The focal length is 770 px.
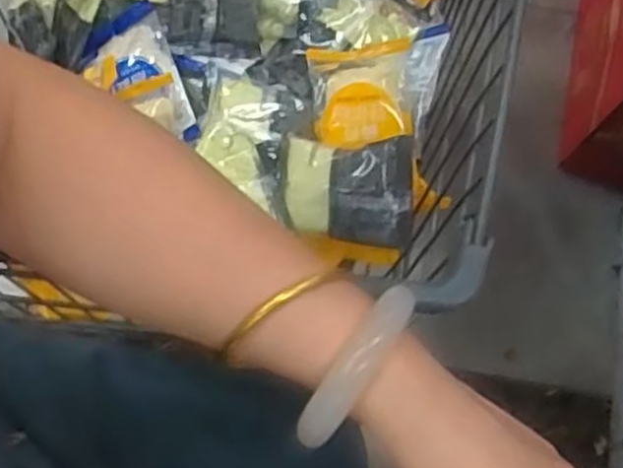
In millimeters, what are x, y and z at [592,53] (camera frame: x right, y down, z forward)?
(397, -254, 1083)

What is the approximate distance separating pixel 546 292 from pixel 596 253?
8.8 cm

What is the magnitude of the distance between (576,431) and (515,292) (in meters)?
0.208

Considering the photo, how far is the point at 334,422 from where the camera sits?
0.953 ft

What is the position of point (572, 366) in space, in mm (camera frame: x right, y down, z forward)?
(357, 181, 1054)

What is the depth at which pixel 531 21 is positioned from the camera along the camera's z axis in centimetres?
116.7

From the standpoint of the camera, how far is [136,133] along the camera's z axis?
0.299 m

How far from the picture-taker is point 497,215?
1149 mm

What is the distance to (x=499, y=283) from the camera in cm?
112.8

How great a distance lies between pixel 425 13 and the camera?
57.6cm

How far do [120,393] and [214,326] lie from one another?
0.206 m

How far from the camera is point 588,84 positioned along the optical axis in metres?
1.071

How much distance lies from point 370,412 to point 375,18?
362mm

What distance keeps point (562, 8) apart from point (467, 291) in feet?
3.194

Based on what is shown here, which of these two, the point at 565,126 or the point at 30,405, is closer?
the point at 30,405

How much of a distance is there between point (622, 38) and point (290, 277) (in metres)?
0.827

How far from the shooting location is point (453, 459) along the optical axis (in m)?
0.277

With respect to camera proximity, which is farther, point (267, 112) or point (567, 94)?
point (567, 94)

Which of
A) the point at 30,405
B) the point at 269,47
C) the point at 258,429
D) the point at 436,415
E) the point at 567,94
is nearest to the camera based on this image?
the point at 436,415

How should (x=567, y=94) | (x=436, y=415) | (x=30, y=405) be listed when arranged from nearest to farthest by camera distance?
(x=436, y=415)
(x=30, y=405)
(x=567, y=94)

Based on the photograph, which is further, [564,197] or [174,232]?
[564,197]

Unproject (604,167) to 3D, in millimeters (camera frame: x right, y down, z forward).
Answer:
(408, -92, 1069)

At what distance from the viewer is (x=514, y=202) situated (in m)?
1.148
